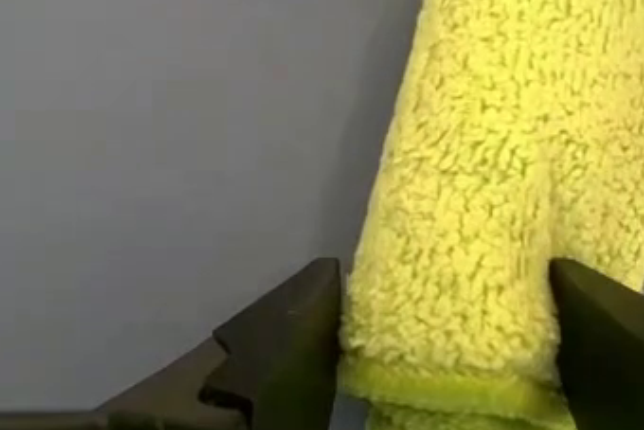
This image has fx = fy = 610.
Q1. Left/right offset of the towel @ (531, 158) with respect to the end effector in centimetres?
A1. 1.7 right

